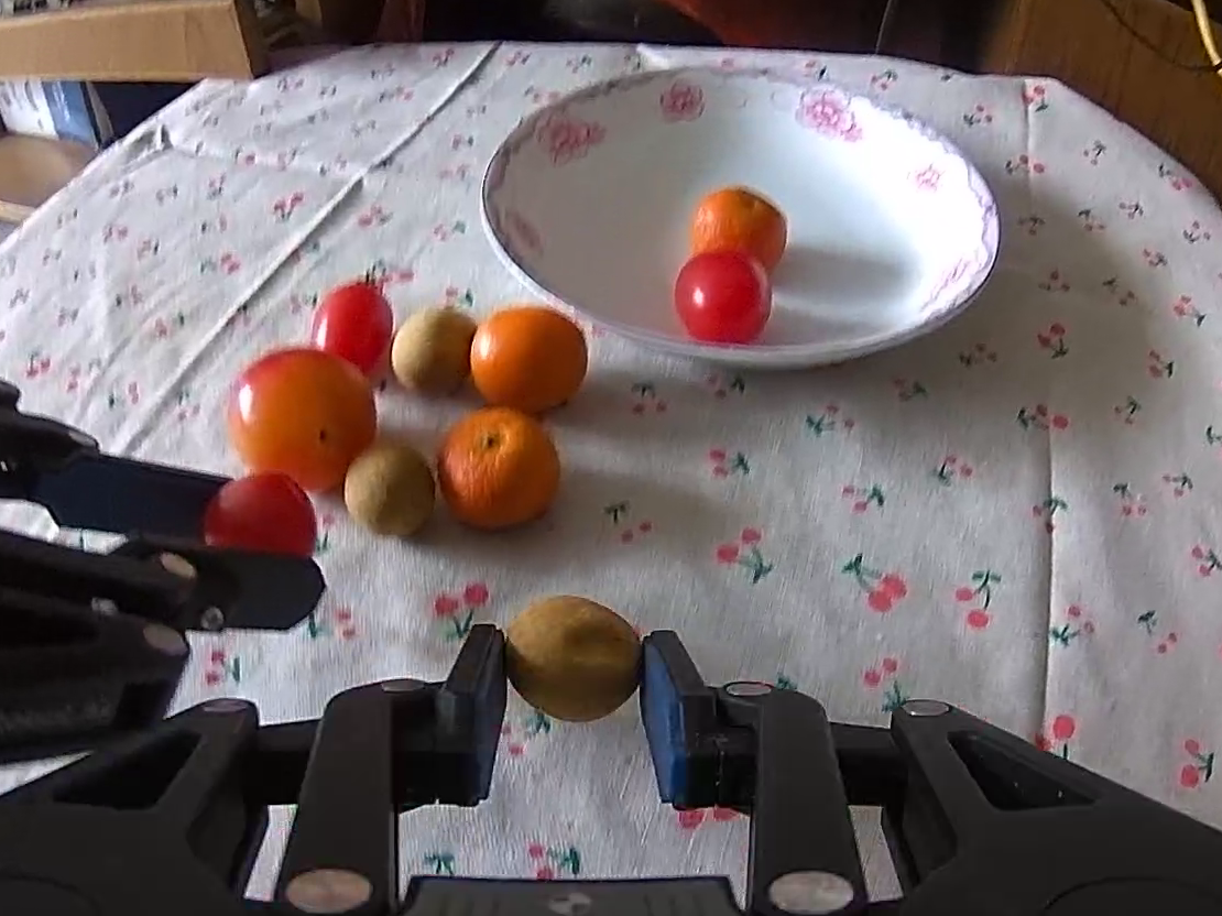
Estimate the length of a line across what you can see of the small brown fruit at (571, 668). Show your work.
Actual size ≈ 2.1 cm
Endpoints: (571, 596), (571, 722)
Size in pixels = 722 - 596 = 126 px
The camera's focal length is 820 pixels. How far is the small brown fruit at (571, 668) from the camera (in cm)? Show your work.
Depth = focal length * actual size / size in pixels = 820 * 2.1 / 126 = 13.7 cm
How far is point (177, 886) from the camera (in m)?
0.052
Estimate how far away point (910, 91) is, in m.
0.323
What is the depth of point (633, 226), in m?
0.289
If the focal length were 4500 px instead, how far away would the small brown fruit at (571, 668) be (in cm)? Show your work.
Depth = focal length * actual size / size in pixels = 4500 * 2.1 / 126 = 75.0 cm
